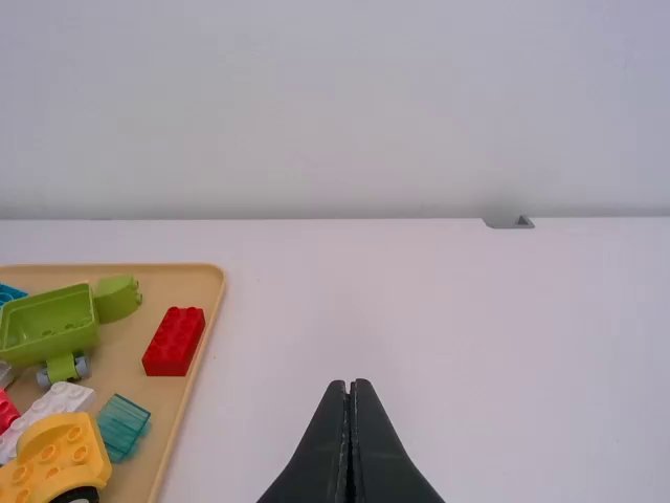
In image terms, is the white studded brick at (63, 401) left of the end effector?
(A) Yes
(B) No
(A)
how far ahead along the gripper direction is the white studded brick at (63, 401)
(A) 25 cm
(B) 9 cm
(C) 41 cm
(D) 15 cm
(D)
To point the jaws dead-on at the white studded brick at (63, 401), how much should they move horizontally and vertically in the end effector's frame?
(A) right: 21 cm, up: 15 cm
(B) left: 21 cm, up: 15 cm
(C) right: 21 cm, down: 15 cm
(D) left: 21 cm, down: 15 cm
(D)
